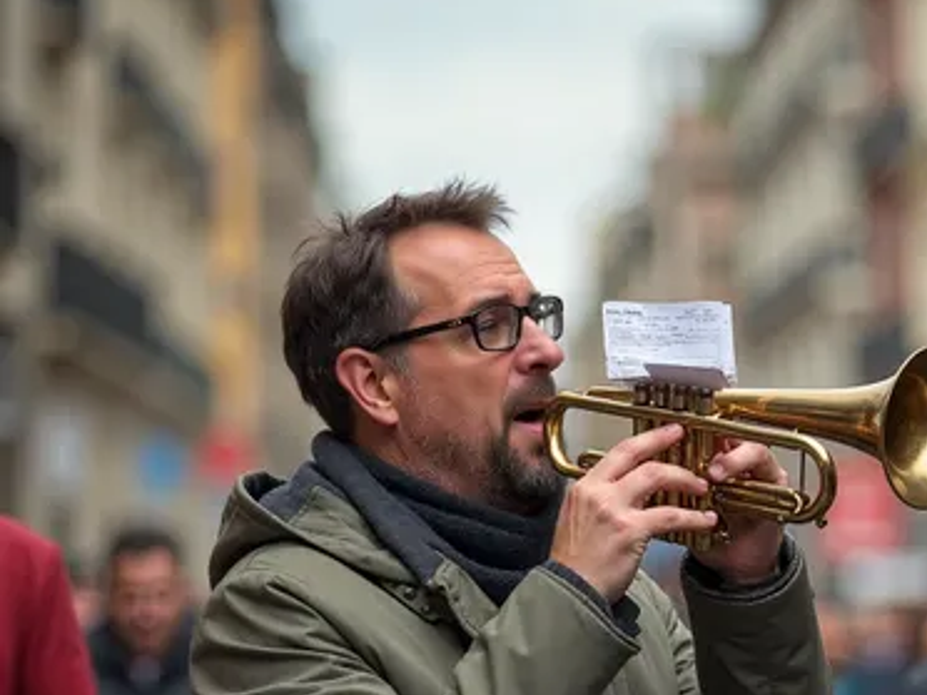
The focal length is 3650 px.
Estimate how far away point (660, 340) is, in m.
3.877
